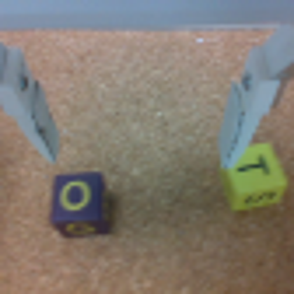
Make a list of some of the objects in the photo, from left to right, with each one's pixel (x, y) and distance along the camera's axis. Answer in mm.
- purple letter block: [78, 201], 248 mm
- yellow letter block: [257, 180], 251 mm

